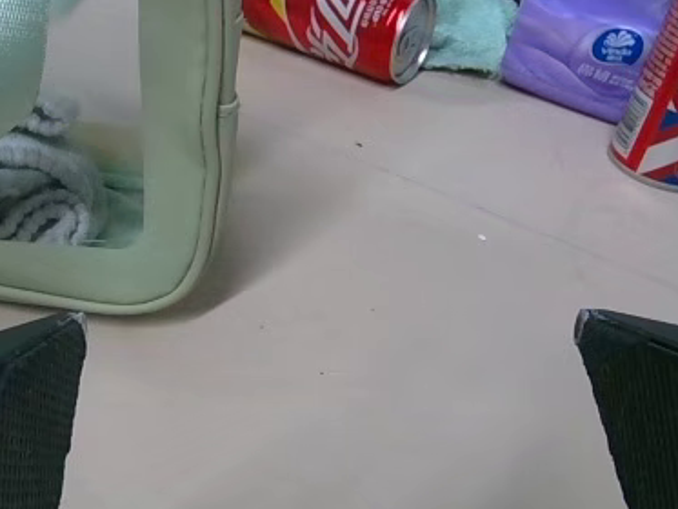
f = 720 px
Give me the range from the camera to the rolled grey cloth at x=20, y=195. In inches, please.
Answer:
~9.0 inches
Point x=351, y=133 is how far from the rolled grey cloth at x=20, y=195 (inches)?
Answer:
~7.5 inches
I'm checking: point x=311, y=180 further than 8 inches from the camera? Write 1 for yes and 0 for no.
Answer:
1
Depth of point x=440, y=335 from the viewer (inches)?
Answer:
~10.5 inches
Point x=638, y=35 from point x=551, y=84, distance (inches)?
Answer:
~2.0 inches
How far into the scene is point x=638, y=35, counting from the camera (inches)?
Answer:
~15.6 inches
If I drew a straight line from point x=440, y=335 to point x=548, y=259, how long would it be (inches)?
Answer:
~3.0 inches
